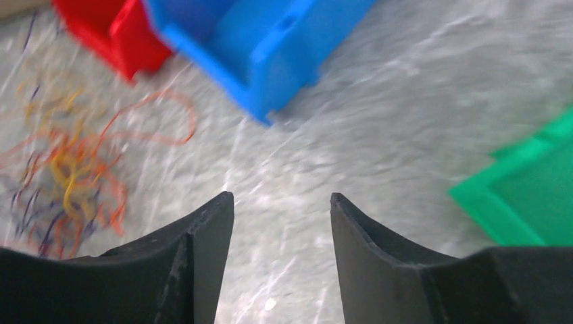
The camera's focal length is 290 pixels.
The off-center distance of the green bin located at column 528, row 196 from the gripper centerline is 0.202m to the right.
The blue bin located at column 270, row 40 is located 0.108m from the end effector's fingertips.
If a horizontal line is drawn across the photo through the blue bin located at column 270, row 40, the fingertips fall below it.
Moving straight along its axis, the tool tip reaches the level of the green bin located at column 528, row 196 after 0.052m.
